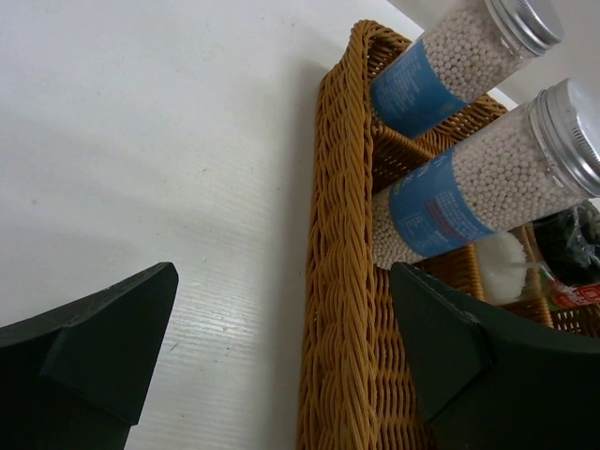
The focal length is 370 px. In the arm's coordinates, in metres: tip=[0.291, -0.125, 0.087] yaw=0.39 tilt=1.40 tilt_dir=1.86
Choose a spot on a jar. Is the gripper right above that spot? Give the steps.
Jar: pixel (484, 39)
Where the gripper would land: (214, 313)
Gap right in the image: about 0.095 m
Gap up in the image: about 0.142 m
Image right, in the arm's axes = (cos(yaw), sin(yaw)) = (cos(0.39), sin(0.39)) = (0.925, 0.380)
Image up, in the arm's axes = (-sin(yaw), cos(yaw)) = (-0.380, 0.925)
Move = gap right * image right + gap up * image up = 0.095 * (0.925, 0.380) + 0.142 * (-0.380, 0.925) = (0.034, 0.167) m
Goal = tip + move = (0.291, -0.125) + (0.034, 0.167) = (0.325, 0.042) m
Length of the move = sqrt(0.034^2 + 0.167^2) = 0.170 m
Lined up (within 0.02 m)? 0.170 >= 0.02, so no
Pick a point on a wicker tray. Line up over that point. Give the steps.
Wicker tray: pixel (357, 393)
Where the gripper would land: (214, 313)
Gap right in the image: about 0.049 m
Gap up in the image: about -0.044 m
Image right, in the arm's axes = (cos(yaw), sin(yaw)) = (cos(0.39), sin(0.39)) = (0.925, 0.380)
Image up, in the arm's axes = (-sin(yaw), cos(yaw)) = (-0.380, 0.925)
Move = gap right * image right + gap up * image up = 0.049 * (0.925, 0.380) + (-0.044) * (-0.380, 0.925) = (0.062, -0.022) m
Goal = tip + move = (0.291, -0.125) + (0.062, -0.022) = (0.353, -0.147) m
Length of the move = sqrt(0.062^2 + (-0.022)^2) = 0.066 m
Lined up already (within 0.02 m)? 0.066 >= 0.02, so no
